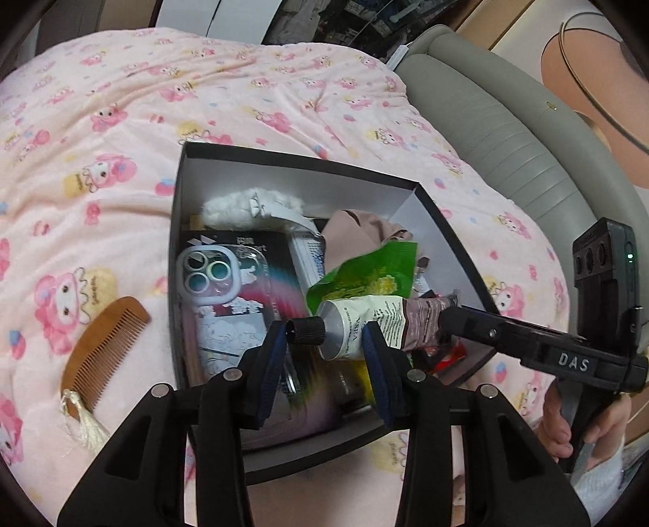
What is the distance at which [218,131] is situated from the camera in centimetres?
32.3

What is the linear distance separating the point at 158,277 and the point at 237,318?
0.10 m

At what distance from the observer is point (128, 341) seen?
0.15 metres

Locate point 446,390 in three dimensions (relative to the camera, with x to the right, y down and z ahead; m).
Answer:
(0.040, 0.041, 0.067)

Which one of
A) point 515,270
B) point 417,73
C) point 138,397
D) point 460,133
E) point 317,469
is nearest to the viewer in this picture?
point 138,397

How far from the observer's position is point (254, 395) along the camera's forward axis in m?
0.07

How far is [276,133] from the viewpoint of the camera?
381mm

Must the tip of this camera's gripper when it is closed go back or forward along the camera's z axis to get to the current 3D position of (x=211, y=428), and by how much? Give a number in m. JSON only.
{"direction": "back", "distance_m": 0.079}

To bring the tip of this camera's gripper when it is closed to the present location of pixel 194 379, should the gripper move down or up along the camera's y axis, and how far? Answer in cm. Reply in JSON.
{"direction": "down", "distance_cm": 3.6}

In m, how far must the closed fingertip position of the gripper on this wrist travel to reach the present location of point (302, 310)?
0.08

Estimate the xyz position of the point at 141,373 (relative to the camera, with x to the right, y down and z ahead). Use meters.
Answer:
(-0.140, 0.083, 0.141)

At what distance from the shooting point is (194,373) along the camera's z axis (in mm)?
131

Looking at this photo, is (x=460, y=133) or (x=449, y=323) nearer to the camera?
(x=449, y=323)

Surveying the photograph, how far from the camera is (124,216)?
198mm

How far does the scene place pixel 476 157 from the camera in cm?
64.8

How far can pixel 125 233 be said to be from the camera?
0.628 feet

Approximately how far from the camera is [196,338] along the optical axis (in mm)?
145

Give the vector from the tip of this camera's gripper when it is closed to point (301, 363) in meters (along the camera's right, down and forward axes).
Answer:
(-0.016, 0.037, 0.042)

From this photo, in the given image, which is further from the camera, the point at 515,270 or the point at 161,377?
the point at 515,270

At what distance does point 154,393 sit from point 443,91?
44.87 inches

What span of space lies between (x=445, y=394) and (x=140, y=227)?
0.28m

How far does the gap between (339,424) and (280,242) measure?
6.72 inches

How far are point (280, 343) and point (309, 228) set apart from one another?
0.16m

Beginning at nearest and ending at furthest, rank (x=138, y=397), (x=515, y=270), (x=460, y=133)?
1. (x=138, y=397)
2. (x=515, y=270)
3. (x=460, y=133)

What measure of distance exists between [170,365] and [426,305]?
19.6 cm

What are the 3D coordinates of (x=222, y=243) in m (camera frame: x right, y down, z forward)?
(-0.088, -0.019, 0.206)

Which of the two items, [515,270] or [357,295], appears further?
[515,270]
